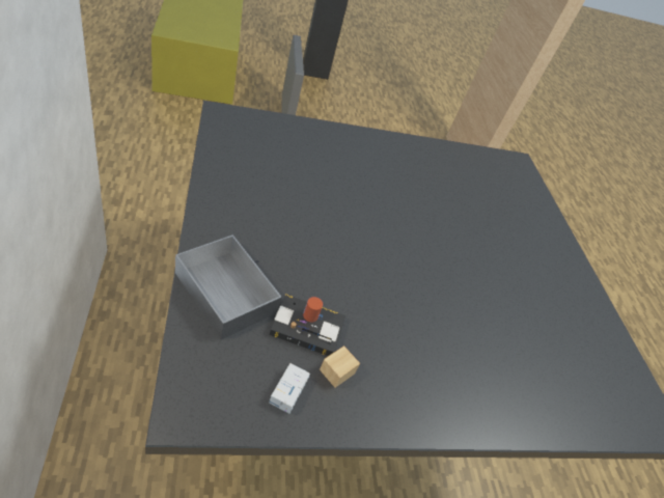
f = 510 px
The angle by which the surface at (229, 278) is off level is 0 deg.
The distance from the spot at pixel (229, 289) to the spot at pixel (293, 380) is 21 centimeters.
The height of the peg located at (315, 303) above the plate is 4 centimeters.
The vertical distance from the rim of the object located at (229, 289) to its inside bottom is 5 centimeters.
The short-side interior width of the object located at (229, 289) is 11 centimeters.
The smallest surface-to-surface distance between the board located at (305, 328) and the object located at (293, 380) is 5 centimeters.
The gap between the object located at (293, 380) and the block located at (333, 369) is 3 centimeters.
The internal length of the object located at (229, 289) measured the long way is 16 centimeters.
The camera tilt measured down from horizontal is 45 deg.
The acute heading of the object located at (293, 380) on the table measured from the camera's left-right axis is 67 deg.
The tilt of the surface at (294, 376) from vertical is 90 deg.
